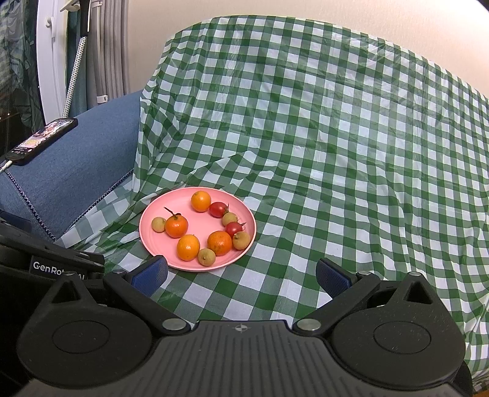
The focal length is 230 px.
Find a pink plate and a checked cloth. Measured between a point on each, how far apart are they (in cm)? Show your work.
Pink plate: at (153, 241), depth ≈ 35.5 cm
Checked cloth: at (336, 152), depth ≈ 56.9 cm
Offset in the image plane ≈ 44.9 cm
Depth offset = 56.9 - 35.5 = 21.4 cm
Straight-line distance = √(offset in the image plane² + depth offset²) = √(44.9² + 21.4²) = 49.7 cm
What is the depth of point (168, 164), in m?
0.53
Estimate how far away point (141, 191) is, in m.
0.43
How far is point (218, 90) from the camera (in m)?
0.61
